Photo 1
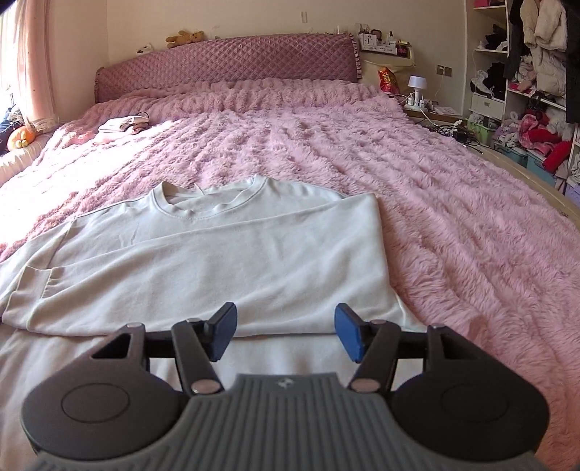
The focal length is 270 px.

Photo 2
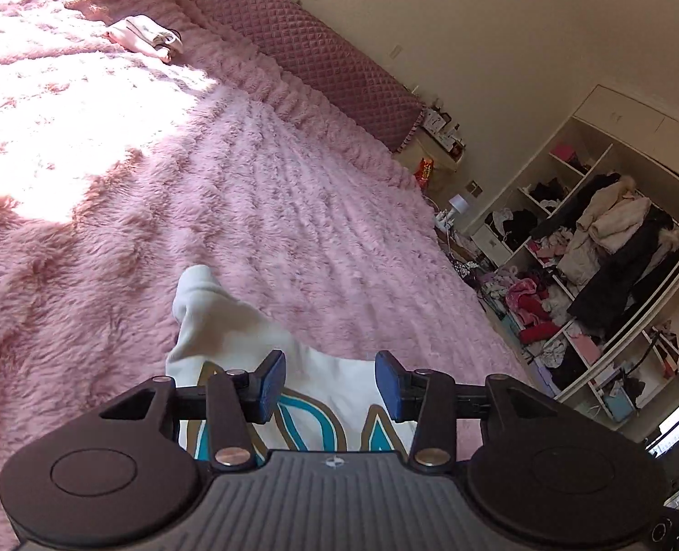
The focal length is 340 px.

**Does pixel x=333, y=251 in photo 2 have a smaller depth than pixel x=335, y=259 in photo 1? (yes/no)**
No

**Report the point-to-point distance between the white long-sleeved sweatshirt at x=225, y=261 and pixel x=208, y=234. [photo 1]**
62 mm

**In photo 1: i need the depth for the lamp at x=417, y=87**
1195 mm

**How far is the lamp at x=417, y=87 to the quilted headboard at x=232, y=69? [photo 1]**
1257 mm

